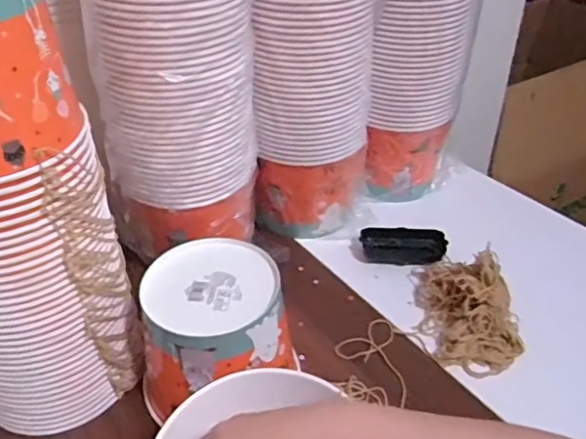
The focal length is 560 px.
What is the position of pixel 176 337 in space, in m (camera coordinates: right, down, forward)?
(-0.102, 0.102, 0.494)

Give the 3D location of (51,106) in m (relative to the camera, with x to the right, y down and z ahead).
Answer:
(-0.180, -0.084, 0.408)

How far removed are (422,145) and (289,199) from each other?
21.1cm

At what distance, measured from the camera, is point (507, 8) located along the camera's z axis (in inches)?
42.31

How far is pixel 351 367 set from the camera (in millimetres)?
623

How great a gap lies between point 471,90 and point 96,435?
1051 mm

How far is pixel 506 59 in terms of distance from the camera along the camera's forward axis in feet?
3.748

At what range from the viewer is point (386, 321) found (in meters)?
0.679

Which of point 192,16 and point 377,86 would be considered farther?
point 377,86

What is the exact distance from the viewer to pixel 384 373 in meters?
0.619

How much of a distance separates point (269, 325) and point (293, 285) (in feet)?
0.688

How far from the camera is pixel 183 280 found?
547 mm

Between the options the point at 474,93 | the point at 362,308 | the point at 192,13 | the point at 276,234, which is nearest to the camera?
the point at 192,13

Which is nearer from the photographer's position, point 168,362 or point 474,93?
point 168,362

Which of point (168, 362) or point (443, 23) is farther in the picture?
point (443, 23)

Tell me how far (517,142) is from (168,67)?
1.690 metres

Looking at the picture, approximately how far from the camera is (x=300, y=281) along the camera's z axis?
0.728 m

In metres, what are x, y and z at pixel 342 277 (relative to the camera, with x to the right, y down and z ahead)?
(0.063, 0.075, 0.740)

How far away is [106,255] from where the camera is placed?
1.681ft

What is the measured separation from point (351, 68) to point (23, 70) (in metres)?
0.385

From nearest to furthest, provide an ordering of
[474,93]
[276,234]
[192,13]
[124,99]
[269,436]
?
[269,436], [192,13], [124,99], [276,234], [474,93]

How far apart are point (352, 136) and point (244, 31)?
0.214m

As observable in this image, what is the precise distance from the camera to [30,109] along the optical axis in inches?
15.36
